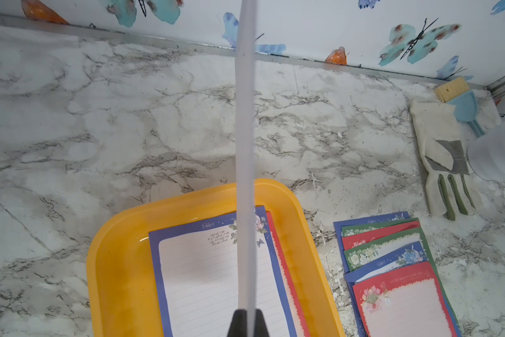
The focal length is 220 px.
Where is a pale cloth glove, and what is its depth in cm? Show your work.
Location: (449, 185)
Endpoints: (435, 102), (455, 206)
Apparent span = √((455 - 435)² + (206 - 102)²) = 106 px
Actual span ≈ 23.0 cm
Depth = focal length · actual span / apparent span = 220 · 23.0 / 106 = 47.7 cm
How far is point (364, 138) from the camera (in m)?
0.439
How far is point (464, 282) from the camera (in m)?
0.416
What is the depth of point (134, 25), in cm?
35.6
